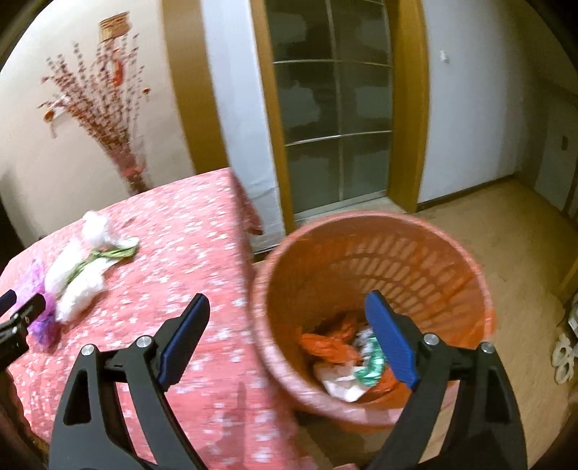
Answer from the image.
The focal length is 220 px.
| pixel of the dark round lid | Not in this picture |
